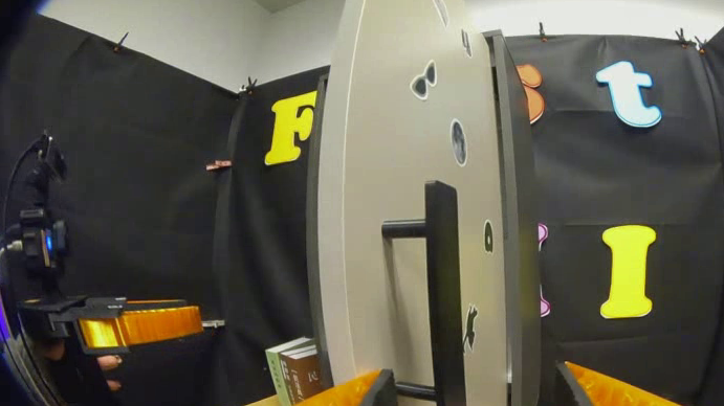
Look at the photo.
**Question:** the depth at the books at x=295, y=368?
**Answer:** It's about 70.6 centimeters away.

**Question:** Which is nearer in depth, pixel x=339, y=176 or pixel x=680, y=64?
**Answer:** Going with pixel x=339, y=176.

**Question:** Can you tell me which is farther away, pixel x=385, y=141 or pixel x=568, y=285?
**Answer:** Pixel x=568, y=285 is the farther one.

